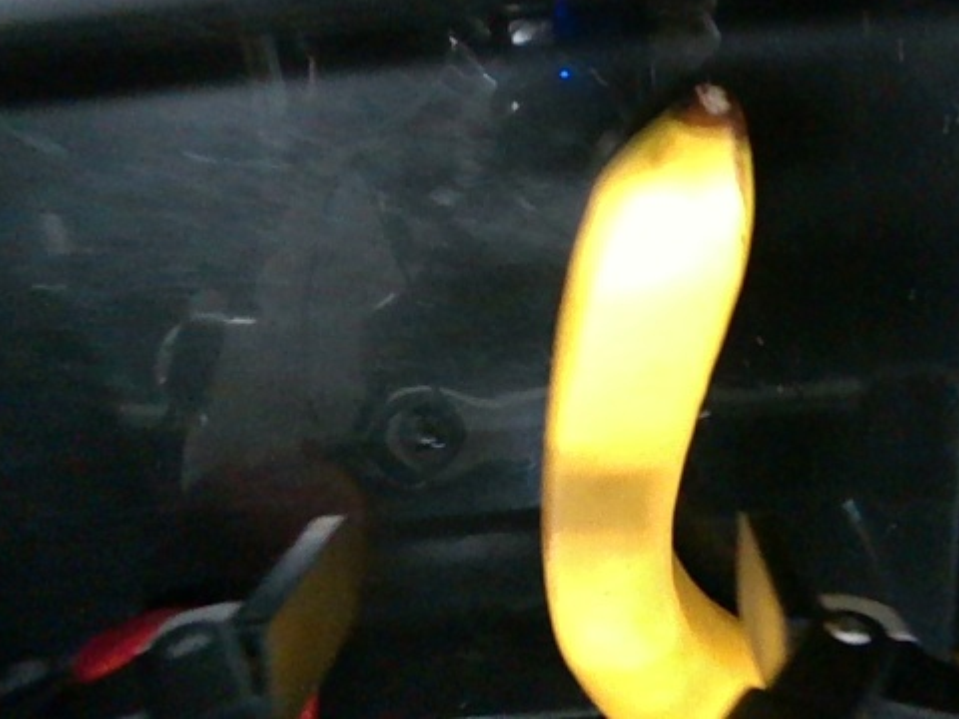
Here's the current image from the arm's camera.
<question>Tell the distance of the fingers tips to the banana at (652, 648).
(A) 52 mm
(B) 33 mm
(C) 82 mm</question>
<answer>(A)</answer>
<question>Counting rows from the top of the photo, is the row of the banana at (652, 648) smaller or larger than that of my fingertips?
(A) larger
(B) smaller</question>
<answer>(A)</answer>
